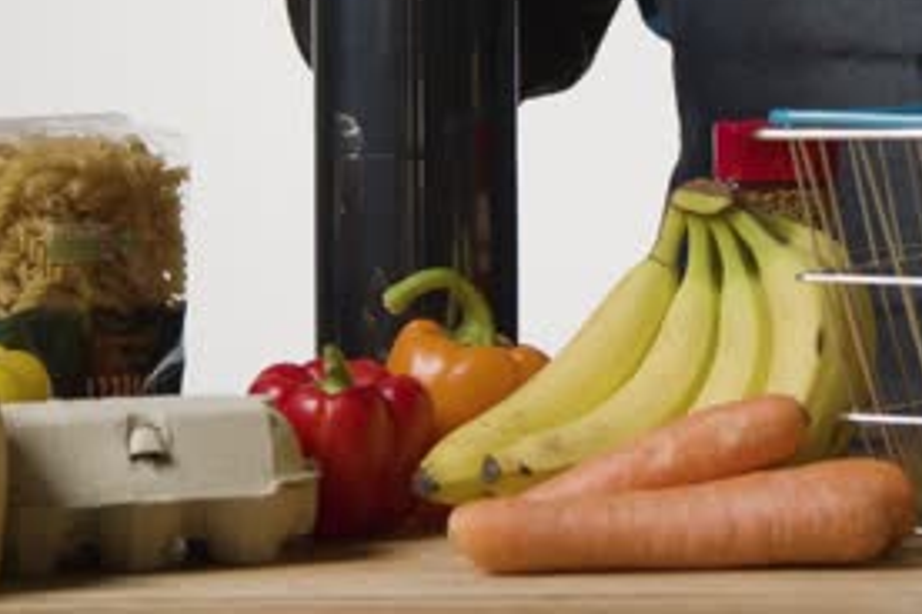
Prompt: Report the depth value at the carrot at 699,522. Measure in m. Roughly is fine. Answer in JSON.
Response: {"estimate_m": 2.06}

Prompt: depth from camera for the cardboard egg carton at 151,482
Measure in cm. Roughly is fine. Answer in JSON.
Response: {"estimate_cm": 208}

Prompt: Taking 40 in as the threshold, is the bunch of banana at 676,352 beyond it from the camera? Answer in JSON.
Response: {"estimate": true}

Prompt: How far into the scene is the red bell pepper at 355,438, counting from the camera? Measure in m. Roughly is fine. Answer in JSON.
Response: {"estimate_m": 2.22}

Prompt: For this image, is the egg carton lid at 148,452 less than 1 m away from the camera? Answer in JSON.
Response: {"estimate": false}

